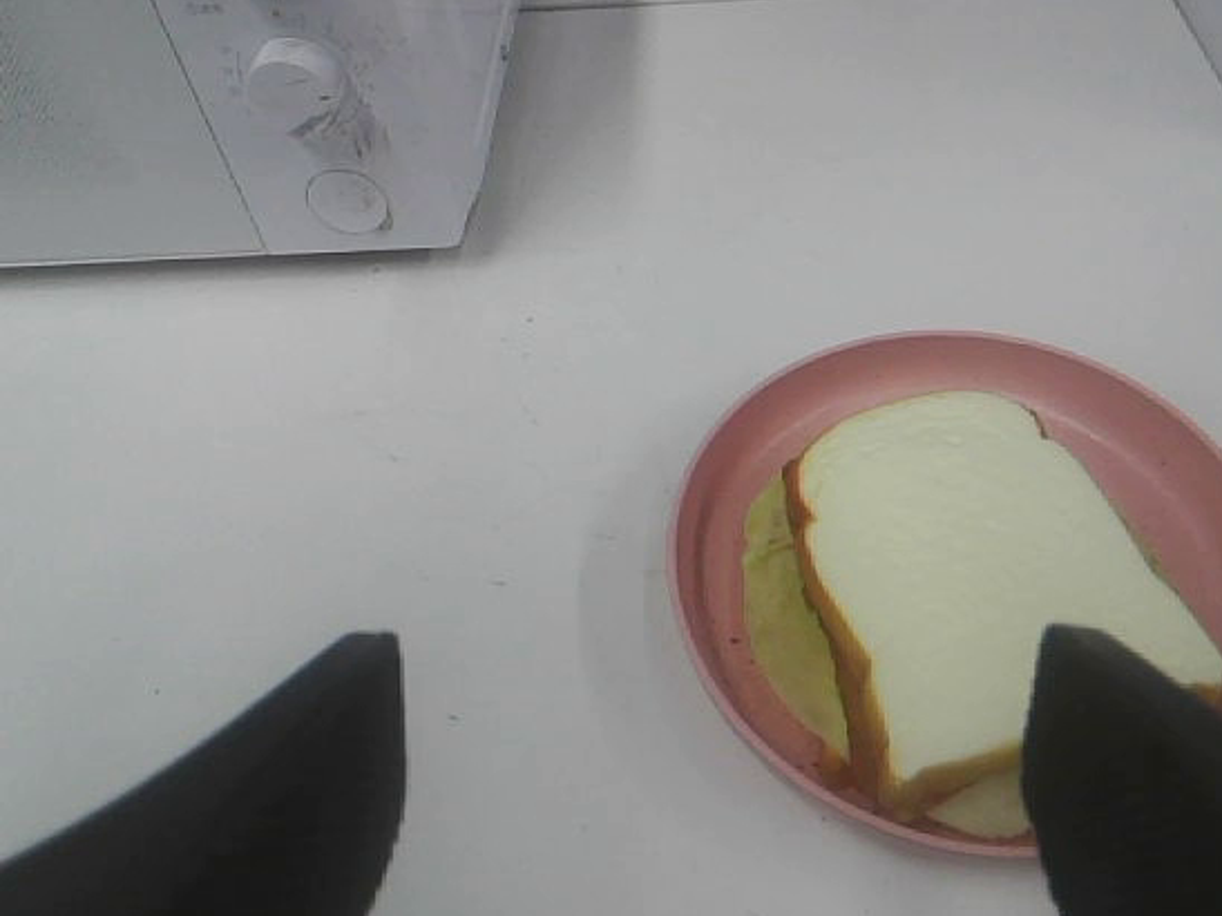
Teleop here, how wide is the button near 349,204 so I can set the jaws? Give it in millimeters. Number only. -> 35
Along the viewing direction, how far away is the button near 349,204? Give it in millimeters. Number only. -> 506
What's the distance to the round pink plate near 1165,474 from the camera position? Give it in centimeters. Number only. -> 42.1
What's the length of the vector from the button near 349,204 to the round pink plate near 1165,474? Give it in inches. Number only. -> 14.3
